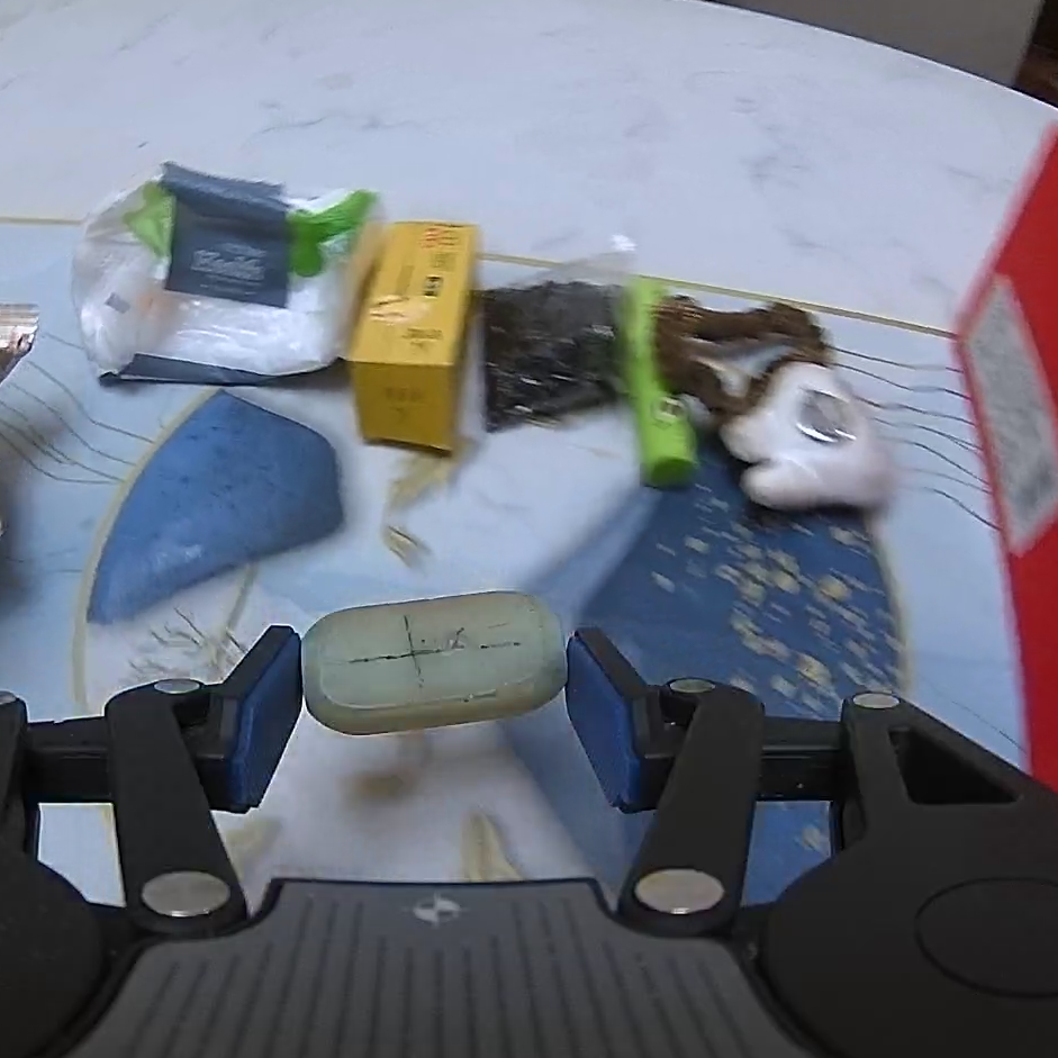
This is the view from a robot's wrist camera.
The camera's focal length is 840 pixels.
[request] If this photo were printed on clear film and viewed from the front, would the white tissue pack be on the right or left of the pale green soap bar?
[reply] left
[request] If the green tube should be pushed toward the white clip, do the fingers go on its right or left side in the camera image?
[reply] left
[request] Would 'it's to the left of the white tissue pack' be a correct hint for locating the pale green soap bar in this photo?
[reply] no
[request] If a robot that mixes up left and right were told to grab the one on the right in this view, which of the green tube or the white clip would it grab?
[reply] the green tube
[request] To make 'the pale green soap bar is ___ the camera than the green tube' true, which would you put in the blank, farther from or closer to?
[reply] closer to
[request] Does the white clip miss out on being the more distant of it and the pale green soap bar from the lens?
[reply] no
